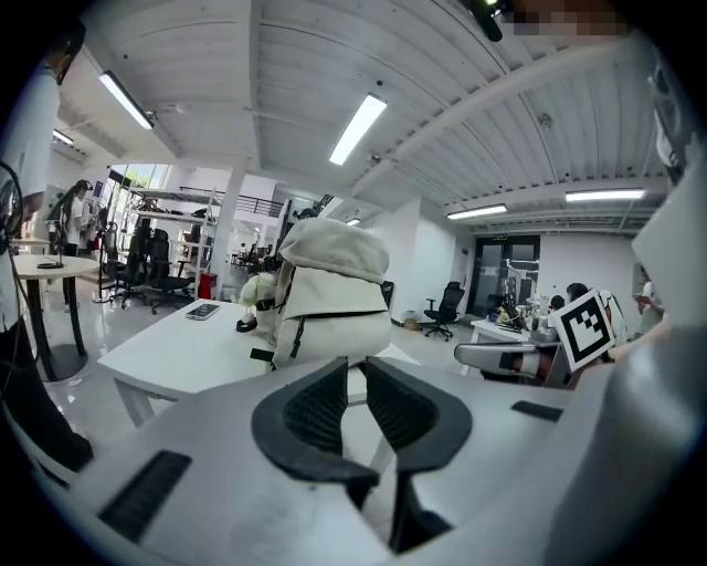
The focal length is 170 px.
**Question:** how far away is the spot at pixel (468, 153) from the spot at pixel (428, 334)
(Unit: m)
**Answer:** 3.13 m or so.

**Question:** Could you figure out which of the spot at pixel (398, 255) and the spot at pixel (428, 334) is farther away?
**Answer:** The more distant is the spot at pixel (398, 255).

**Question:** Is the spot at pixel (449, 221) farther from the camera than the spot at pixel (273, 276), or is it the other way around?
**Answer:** I think the spot at pixel (449, 221).

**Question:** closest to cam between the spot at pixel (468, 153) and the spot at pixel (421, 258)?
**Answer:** The spot at pixel (468, 153) is closer.

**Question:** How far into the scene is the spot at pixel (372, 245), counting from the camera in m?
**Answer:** That's 0.44 m.

